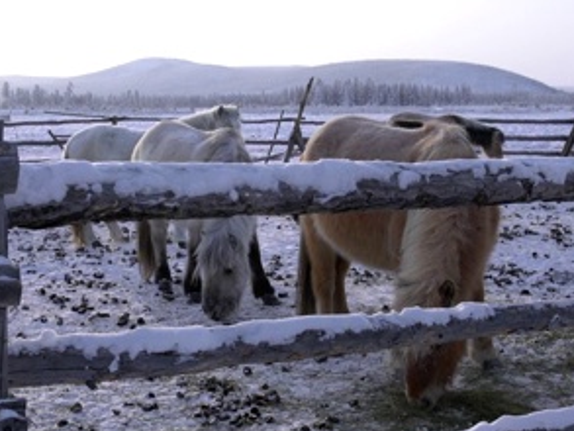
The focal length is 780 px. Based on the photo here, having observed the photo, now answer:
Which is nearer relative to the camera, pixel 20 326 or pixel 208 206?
pixel 208 206

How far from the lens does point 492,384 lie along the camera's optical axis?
233 inches

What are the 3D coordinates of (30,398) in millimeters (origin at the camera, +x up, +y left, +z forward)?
(-1312, 1838, 5417)

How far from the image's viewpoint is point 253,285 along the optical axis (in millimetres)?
8643

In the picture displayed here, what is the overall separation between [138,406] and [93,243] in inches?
283

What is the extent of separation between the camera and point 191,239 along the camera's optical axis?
8674 millimetres

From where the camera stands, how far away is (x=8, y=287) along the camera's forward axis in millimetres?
2182

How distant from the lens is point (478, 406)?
542 centimetres

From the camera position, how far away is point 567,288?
8.76m

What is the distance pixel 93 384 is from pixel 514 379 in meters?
4.15

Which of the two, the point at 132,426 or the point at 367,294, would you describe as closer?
the point at 132,426

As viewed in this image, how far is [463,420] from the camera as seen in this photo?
5.21 metres

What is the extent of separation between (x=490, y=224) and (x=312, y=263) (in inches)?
84.8

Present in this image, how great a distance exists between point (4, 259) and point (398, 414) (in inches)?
145

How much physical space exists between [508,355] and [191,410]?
2846mm

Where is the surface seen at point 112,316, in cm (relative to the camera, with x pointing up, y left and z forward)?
(-101, 174, 761)

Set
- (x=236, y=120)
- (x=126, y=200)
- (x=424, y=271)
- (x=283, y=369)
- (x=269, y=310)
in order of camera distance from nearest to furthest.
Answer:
(x=126, y=200) < (x=424, y=271) < (x=283, y=369) < (x=269, y=310) < (x=236, y=120)

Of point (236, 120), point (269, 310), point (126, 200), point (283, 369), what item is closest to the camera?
point (126, 200)

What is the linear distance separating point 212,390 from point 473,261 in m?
2.12

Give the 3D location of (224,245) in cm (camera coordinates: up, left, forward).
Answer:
(-29, 59, 721)

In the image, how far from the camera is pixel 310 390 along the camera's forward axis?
5850 mm

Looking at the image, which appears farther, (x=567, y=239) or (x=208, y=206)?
(x=567, y=239)

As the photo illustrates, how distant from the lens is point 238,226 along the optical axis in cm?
734
